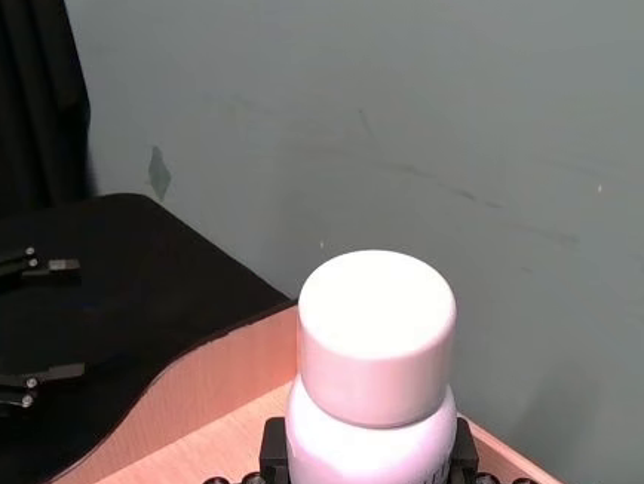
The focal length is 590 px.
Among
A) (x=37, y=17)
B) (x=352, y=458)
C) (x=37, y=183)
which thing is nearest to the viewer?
(x=352, y=458)

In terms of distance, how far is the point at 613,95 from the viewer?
0.976 ft

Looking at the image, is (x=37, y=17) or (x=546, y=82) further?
(x=37, y=17)

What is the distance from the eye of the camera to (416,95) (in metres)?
0.40

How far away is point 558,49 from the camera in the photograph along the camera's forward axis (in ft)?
1.03

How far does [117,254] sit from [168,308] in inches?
5.24

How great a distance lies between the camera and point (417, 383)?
4.57 inches

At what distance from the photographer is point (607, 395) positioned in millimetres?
347

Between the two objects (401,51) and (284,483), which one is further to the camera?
(401,51)

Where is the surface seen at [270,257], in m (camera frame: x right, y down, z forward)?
(-0.053, 0.017, 0.616)

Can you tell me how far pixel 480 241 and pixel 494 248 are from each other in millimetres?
12

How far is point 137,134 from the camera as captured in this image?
0.80 meters

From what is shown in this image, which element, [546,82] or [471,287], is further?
[471,287]

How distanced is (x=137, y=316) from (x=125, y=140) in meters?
0.36

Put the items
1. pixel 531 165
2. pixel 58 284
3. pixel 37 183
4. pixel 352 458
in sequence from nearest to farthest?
pixel 352 458, pixel 531 165, pixel 58 284, pixel 37 183

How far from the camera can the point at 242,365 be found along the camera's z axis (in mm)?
332

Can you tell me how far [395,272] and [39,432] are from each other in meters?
0.40

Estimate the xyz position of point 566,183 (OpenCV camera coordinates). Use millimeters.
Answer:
(140, -34, 331)

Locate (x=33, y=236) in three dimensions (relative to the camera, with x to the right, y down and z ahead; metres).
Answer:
(-0.347, -0.006, 0.711)

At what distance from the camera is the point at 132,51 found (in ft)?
2.41

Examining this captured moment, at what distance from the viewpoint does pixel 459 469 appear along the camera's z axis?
0.14 metres

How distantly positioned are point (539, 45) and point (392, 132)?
0.13 meters

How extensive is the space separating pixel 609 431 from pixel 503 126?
0.20 m
